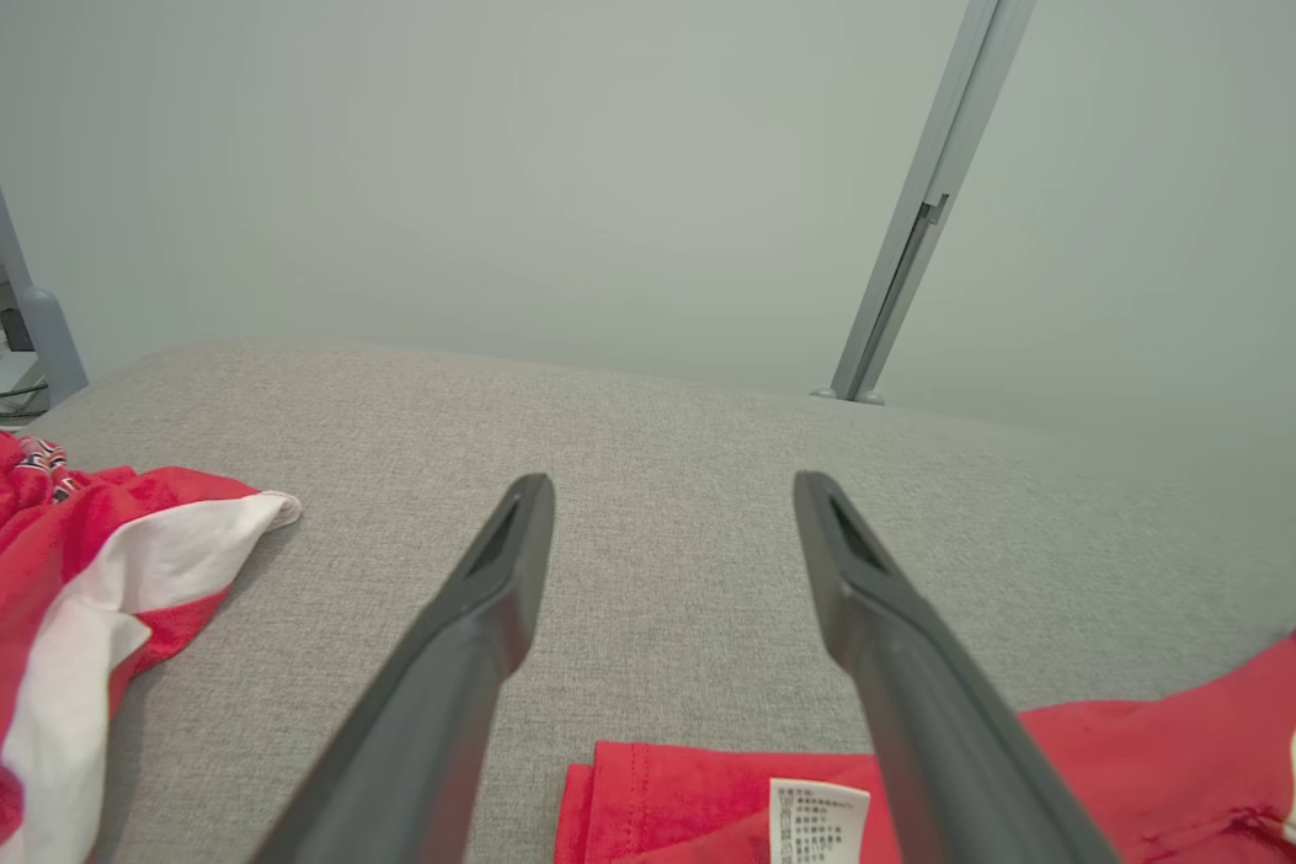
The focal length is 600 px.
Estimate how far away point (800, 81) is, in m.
0.592
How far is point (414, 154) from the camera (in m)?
0.595
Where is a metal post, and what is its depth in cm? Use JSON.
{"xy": [888, 299], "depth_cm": 74.2}
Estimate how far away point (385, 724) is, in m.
0.063
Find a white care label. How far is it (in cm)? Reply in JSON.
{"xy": [816, 810], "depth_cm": 15.2}
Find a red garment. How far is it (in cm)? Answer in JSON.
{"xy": [67, 566], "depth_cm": 18.3}
